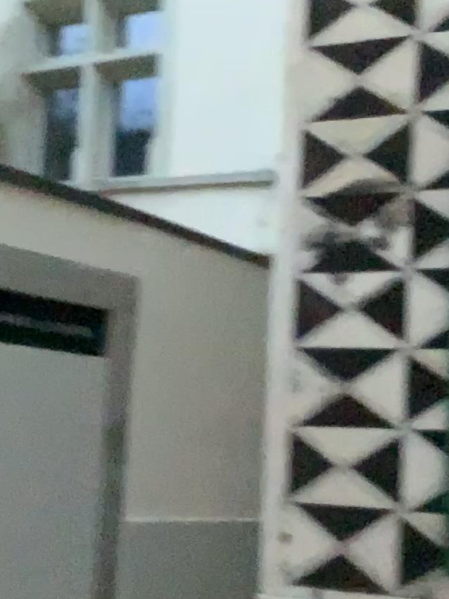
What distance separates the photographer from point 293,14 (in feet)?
13.6

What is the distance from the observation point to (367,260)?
385cm

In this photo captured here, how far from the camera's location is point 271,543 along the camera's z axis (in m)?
3.88

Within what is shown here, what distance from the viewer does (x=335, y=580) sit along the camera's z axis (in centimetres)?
377

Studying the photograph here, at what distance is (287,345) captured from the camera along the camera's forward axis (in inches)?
156

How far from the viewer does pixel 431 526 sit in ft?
11.9

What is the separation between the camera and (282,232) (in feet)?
13.3

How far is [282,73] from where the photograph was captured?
4.18 metres

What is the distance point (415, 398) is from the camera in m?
3.71
